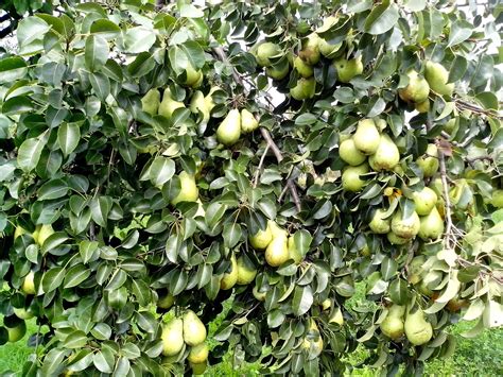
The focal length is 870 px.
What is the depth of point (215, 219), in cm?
199.4
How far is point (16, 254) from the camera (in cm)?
215.4
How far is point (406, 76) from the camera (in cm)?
195.1
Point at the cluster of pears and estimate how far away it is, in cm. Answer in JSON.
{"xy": [365, 150], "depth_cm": 200.8}
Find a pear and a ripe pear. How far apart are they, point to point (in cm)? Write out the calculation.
Pear: pixel (172, 337), depth ≈ 214.1 cm
Ripe pear: pixel (229, 275), depth ≈ 213.4 cm
Offset in the image plane ≈ 20.9 cm
Depth offset = 214.1 - 213.4 = 0.7 cm
Total distance = √(offset in the image plane² + depth offset²) = √(20.9² + 0.7²) = 20.9 cm
